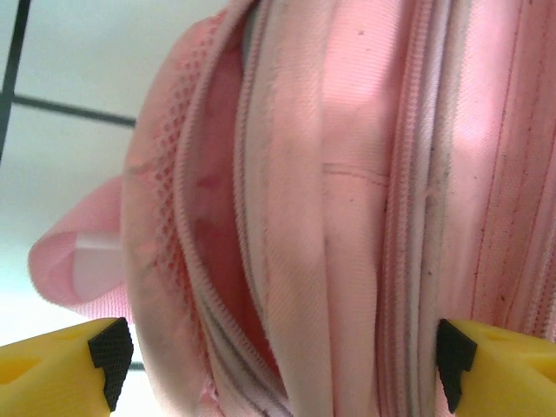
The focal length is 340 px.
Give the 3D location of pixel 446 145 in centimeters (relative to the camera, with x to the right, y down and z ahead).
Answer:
(4.2, -1.6, 8.4)

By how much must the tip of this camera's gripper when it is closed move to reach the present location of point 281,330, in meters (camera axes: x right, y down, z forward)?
(0.000, -0.007, -0.015)

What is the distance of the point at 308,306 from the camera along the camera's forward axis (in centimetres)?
7.8

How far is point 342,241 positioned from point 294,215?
0.045 feet

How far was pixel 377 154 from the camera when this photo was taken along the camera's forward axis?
8.6 cm

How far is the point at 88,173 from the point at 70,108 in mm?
27

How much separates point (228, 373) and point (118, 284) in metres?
0.063

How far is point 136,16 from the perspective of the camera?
14.5 cm

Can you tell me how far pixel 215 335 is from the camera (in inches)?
3.30

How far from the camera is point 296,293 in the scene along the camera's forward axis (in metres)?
0.078

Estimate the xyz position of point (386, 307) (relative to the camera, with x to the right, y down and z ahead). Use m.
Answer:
(0.027, 0.024, 0.085)

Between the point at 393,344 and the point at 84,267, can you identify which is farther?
the point at 84,267

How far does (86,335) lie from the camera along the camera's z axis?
7.7cm

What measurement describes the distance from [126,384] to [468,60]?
16.4cm

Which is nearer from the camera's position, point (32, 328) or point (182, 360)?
point (182, 360)

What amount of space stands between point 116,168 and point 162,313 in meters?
0.080

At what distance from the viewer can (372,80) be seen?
0.282ft

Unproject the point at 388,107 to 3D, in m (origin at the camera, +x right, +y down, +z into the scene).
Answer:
(0.029, -0.026, 0.087)

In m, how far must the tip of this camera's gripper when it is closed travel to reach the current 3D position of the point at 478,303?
0.057

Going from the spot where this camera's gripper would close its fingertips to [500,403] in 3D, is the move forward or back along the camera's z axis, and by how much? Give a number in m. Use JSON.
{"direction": "back", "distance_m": 0.025}

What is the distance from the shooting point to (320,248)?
0.078 meters

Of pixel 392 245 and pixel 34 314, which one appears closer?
pixel 392 245

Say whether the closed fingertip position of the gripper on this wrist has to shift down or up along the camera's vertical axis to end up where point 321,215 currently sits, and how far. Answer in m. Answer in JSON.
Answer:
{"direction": "up", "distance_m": 0.033}

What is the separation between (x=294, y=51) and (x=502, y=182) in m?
0.067

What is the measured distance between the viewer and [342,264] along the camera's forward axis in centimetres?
8.1
